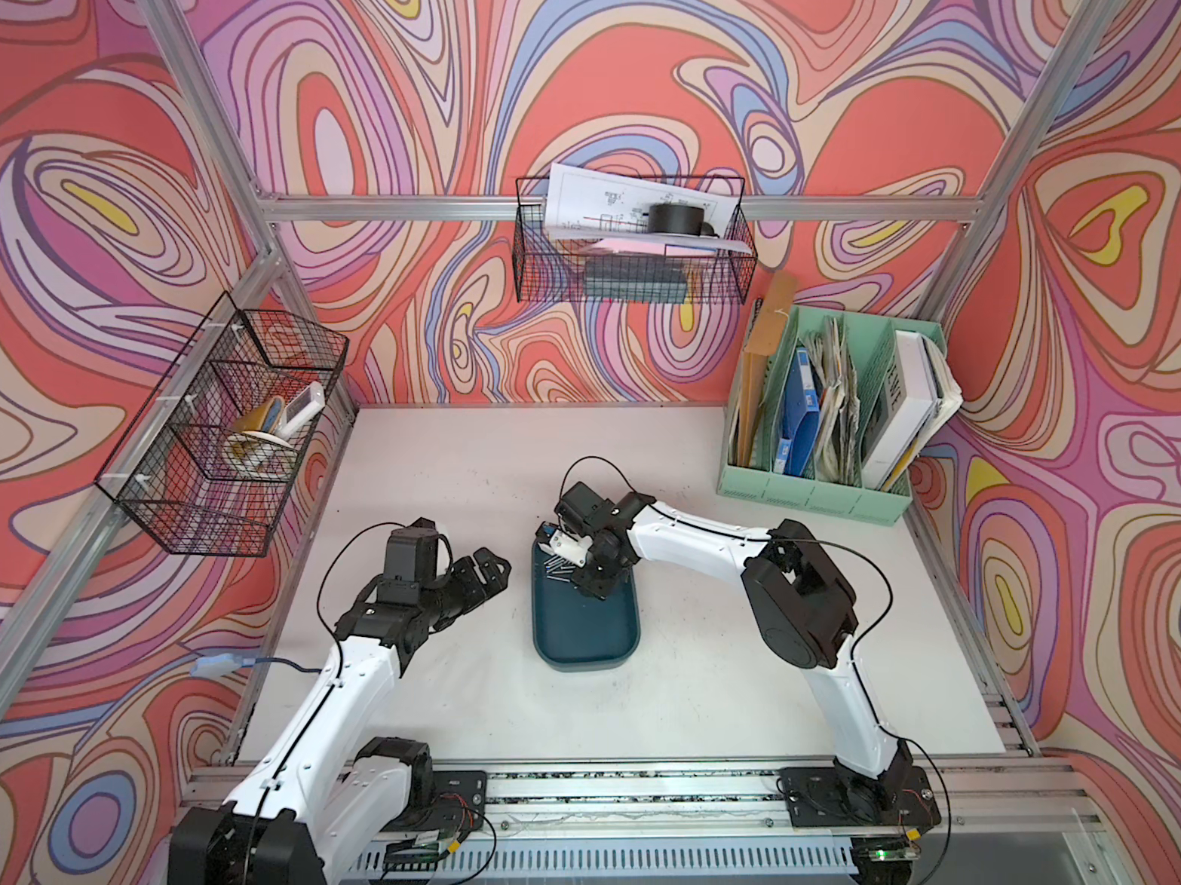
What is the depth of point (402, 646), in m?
0.582
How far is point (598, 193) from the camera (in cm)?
86.3
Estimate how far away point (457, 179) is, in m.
0.901
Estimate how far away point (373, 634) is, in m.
0.567
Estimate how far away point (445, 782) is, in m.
0.760
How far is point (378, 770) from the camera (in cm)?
61.8
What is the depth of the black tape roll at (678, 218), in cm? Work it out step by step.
Edges: (646, 215), (710, 221)
Physical size ≈ 9.6 cm
Size in pixels = √((710 - 646)² + (221 - 215)²) = 64 px
Focal length ≈ 550 px
Depth = focal length × physical size / size in pixels = 550 × 9.6 / 64 = 82.5 cm
